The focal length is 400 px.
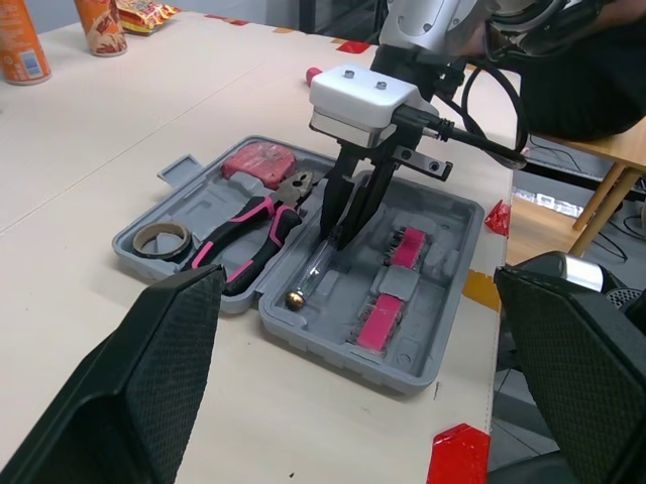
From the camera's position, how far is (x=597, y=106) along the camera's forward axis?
0.85 metres

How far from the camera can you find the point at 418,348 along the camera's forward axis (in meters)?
0.26

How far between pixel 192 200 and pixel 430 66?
0.22 metres

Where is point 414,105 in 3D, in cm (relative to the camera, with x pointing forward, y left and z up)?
(24.5, -5.2, 8.5)

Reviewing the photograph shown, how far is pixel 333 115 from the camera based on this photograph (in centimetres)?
23.5

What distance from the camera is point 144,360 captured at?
2.43 inches

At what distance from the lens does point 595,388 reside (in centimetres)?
6.6

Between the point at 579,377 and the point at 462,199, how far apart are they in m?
0.31

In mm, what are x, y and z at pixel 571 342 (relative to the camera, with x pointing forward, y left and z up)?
(72, -45, -18)

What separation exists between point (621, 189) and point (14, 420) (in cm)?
122.6

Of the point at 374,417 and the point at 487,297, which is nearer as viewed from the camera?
the point at 374,417

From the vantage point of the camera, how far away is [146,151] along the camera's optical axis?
1.349ft

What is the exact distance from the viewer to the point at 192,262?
0.934ft

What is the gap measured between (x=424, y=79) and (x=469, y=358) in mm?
195

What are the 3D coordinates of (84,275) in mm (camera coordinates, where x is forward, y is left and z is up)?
(281, 178, -24)

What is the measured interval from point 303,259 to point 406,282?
79 mm

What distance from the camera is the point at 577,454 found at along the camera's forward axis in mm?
70

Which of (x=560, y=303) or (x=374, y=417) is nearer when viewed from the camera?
(x=560, y=303)

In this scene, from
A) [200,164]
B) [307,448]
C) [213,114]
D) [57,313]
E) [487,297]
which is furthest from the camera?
[213,114]

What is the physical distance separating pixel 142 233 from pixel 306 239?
128mm

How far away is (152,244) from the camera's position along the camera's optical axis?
300 mm

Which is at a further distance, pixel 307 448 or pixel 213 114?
pixel 213 114

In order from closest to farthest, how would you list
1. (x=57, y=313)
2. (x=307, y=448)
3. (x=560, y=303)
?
(x=560, y=303)
(x=307, y=448)
(x=57, y=313)
